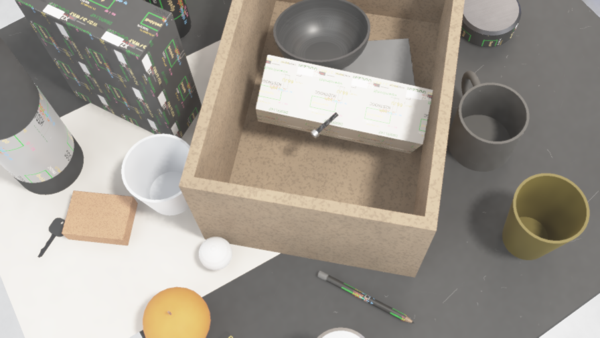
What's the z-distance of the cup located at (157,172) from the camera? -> 880 millimetres
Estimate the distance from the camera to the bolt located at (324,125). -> 797 millimetres
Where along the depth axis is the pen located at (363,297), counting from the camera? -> 812 millimetres
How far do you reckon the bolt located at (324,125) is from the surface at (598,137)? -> 371 millimetres
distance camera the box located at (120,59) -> 749 millimetres
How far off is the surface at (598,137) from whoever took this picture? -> 896 millimetres
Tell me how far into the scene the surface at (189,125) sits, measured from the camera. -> 919 millimetres
